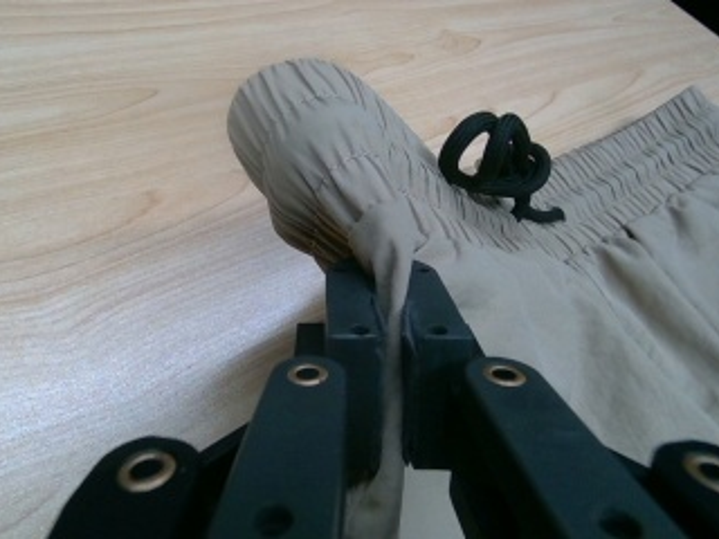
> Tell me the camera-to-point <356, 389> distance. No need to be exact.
8 centimeters
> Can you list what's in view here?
Beige elastic-waisted garment, dark drawstring, black gripper, wood-grain surface
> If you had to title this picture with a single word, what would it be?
Gripped
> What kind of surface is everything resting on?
A light wood-grain tabletop
